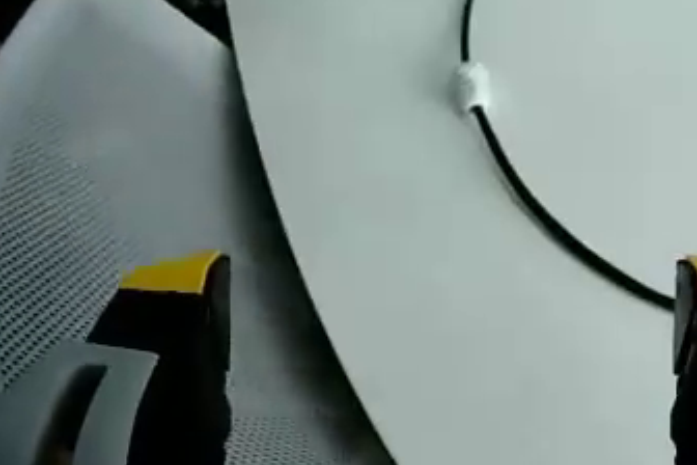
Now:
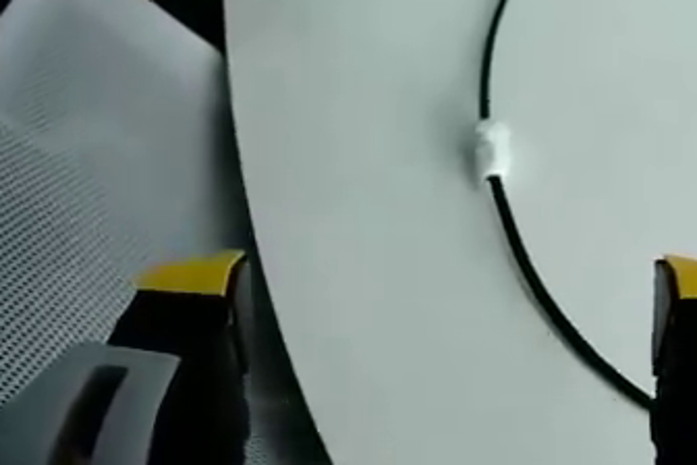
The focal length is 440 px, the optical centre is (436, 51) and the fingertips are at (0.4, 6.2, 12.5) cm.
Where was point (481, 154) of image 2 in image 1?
[464, 90]
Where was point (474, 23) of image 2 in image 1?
out of view
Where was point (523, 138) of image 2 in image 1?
[504, 81]
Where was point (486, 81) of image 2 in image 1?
[465, 36]
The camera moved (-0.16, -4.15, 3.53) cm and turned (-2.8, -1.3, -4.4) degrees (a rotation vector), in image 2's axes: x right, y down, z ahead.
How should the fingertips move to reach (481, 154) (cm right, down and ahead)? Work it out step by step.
Same point in image 1: (464, 90)
Lens distortion: small
Corrected for the turn = (464, 90) rotated by (2.8, 1.3, 4.4) degrees = (472, 71)
Disparity in y = 71 - 154 = -83 px
Pixels from centre = 71 - 51 = 20 px
Depth = (focal length * move down - pixels from centre * move ahead) / disparity = (440 * (-4.15) - 20 * 3.53) / (-83) = (-1826 - 70.6) / (-83) = -1896.6 / (-83) = 22.9 cm
Right of the camera: about 2.4 cm
Down from the camera: about 5.5 cm
Offset = (right, down, depth) - fingertips = (2.4, 5.5, 22.9) - (0.4, 6.2, 12.5) = (2.0, -0.7, 10.4) cm
Between the fingers? no
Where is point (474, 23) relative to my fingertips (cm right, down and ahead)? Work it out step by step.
Same point in image 1: out of view, so can't triangulate
Estimated depth: about 32.3 cm
Right of the camera = (x - centre x) * depth / focal length = (474 - 436) * 32.3 / 440 = 2.8 cm
Down from the camera = (y - centre y) * depth / focal length = (23 - 51) * 32.3 / 440 = -2.1 cm
Offset = (right, down, depth) - fingertips = (2.8, -2.1, 32.3) - (0.4, 6.2, 12.5) = (2.4, -8.3, 19.8) cm
Between the fingers? no
